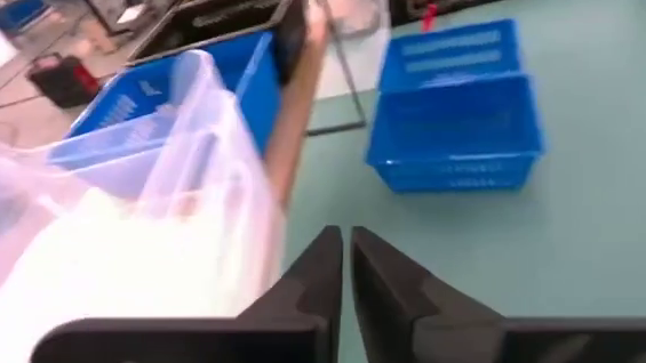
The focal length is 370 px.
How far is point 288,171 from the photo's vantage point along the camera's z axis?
9.94 inches

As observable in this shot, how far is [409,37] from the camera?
48.7 centimetres

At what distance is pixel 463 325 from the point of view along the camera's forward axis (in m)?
0.044

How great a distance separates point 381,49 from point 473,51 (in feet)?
0.386

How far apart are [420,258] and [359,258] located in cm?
27.1

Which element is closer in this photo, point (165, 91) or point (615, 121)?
point (165, 91)

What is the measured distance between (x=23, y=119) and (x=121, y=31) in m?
1.308

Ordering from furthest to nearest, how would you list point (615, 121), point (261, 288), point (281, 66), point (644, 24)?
point (644, 24)
point (615, 121)
point (281, 66)
point (261, 288)

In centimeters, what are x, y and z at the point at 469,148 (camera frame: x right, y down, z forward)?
(15.6, -3.5, 39.9)

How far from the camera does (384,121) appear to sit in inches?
16.42

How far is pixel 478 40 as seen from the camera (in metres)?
0.463

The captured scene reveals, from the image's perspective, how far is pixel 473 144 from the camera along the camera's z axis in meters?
0.400

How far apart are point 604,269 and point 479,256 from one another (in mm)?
88

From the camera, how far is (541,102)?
412 mm

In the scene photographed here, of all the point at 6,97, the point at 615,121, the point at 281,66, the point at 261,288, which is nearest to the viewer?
the point at 261,288

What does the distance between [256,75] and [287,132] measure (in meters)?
0.053

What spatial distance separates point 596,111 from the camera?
1.252ft

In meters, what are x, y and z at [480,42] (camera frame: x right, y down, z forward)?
(0.197, -0.174, 0.464)

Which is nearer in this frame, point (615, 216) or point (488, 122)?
point (615, 216)

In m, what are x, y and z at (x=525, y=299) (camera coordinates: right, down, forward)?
(0.157, 0.092, 0.292)

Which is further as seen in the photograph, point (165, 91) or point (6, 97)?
point (6, 97)

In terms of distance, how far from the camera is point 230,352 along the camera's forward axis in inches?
1.39

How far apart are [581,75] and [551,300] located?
274 mm
